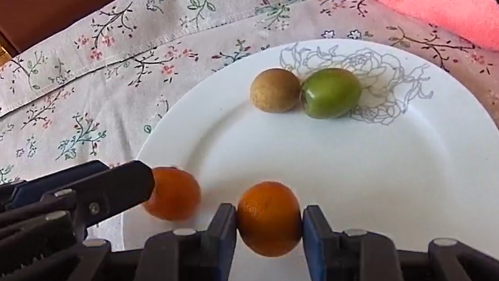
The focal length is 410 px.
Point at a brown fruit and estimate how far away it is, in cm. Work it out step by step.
Pixel: (275, 90)
Edges: (249, 90), (301, 90)
Size in the image = 301 - 249 = 52 px
Real size ≈ 3.0 cm
Distance from the camera = focal length × real size / size in the image = 410 × 3.0 / 52 = 23.7 cm
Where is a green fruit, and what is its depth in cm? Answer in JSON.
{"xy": [330, 93], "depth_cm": 22.3}
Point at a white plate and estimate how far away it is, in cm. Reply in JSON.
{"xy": [383, 161], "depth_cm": 21.2}
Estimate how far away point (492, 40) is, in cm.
22.2
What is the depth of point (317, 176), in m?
0.216
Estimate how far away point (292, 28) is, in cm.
30.4
